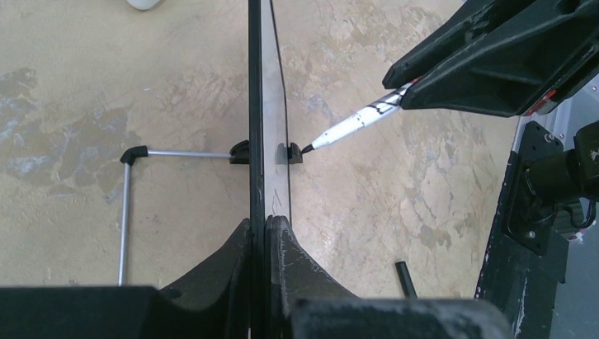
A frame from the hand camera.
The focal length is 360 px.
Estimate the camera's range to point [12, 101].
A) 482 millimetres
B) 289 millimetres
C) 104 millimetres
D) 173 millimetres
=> B
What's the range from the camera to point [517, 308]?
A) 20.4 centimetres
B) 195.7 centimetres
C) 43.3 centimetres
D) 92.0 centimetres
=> C
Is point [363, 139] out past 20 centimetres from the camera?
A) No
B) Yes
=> B
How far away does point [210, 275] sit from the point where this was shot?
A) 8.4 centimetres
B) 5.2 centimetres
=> A
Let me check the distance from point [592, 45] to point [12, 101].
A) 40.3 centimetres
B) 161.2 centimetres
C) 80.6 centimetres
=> A
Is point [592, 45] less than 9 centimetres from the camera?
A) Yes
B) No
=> B
